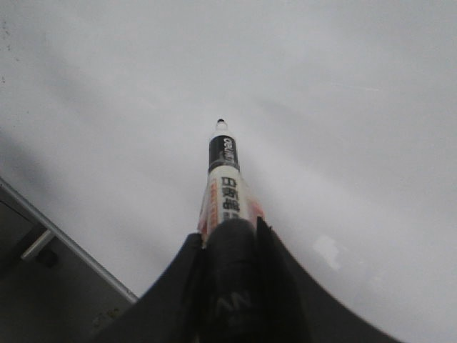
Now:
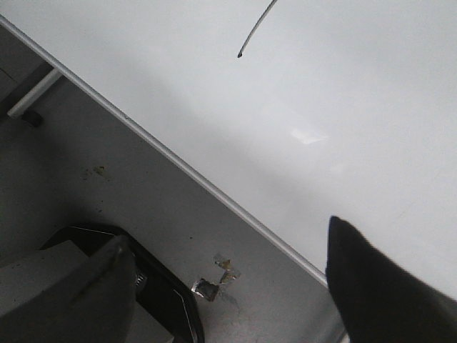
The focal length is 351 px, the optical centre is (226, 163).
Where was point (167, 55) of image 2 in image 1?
[172, 229]
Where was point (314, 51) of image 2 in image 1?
[351, 238]
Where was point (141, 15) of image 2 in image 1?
[142, 189]
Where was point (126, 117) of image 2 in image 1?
[131, 290]
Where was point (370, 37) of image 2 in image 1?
[426, 227]
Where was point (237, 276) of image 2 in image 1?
out of view
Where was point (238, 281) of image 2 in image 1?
out of view
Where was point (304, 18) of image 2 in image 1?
[332, 200]
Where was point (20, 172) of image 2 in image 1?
[29, 321]
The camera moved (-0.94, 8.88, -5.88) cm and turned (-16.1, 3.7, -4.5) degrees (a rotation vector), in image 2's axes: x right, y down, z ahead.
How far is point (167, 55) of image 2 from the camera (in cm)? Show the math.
Match in image 1: (172, 229)
Lens distortion: small
With the camera's turn undone = (172, 229) rotated by (16.1, -3.7, 4.5) degrees = (148, 124)
Parallax in y = 124 − 55 = 69 px
Pixels from centre = 124 − 163 = -39 px
Depth = (focal length × move down − pixels from centre × move ahead) ÷ parallax = (351 × 8.88 − (-39) × (-5.88)) ÷ 69 = (3116.88 − 229.32) ÷ 69 = 2887.56 ÷ 69 = 41.8 cm
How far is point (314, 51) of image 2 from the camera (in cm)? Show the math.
Match in image 1: (351, 238)
Lens distortion: small
With the camera's turn undone = (351, 238) rotated by (16.1, -3.7, 4.5) degrees = (321, 146)
Parallax in y = 146 − 51 = 95 px
Pixels from centre = 146 − 163 = -17 px
Depth = (focal length × move down − pixels from centre × move ahead) ÷ parallax = (351 × 8.88 − (-17) × (-5.88)) ÷ 95 = (3116.88 − 99.96) ÷ 95 = 3016.92 ÷ 95 = 31.8 cm
